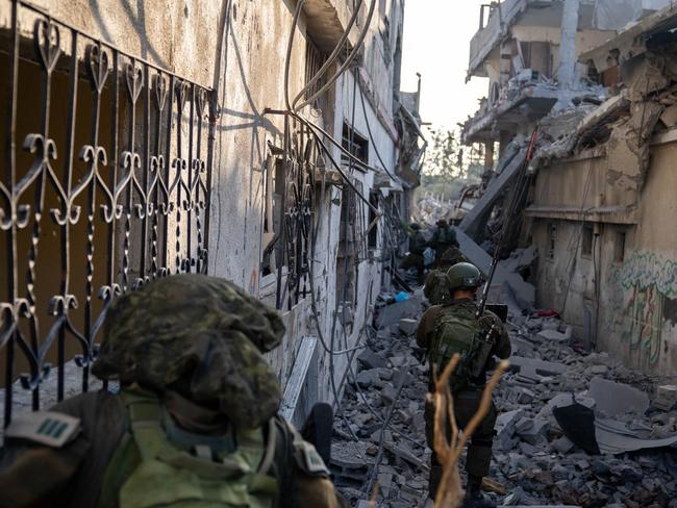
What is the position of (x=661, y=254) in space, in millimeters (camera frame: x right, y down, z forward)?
(4301, 7, 9664)

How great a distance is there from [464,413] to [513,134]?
1037 inches

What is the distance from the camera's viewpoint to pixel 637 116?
9.92 meters

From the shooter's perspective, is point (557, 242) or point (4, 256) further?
point (557, 242)

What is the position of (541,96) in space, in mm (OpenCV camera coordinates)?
(6882, -5360, 24688)

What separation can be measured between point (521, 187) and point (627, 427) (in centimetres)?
1103

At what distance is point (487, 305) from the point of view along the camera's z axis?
6.20 meters

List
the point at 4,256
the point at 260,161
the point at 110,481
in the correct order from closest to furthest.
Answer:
the point at 110,481 → the point at 4,256 → the point at 260,161

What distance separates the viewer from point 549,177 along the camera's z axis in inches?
637

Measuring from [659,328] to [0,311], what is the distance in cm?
921

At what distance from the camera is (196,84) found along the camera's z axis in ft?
10.7

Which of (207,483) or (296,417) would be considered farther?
(296,417)

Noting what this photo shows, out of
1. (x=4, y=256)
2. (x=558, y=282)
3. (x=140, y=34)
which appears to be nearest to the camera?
(x=140, y=34)

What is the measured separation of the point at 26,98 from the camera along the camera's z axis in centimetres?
317

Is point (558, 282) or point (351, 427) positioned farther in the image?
point (558, 282)

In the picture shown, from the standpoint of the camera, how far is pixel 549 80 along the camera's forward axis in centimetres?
2588

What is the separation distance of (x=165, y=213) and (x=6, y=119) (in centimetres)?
111

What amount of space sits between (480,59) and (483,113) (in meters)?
5.75

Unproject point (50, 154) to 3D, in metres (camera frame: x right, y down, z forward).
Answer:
(-0.84, -0.29, 2.11)

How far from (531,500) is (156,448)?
5182mm

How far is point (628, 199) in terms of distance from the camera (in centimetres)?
1098

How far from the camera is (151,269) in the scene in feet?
9.57

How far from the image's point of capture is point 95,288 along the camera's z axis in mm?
3389
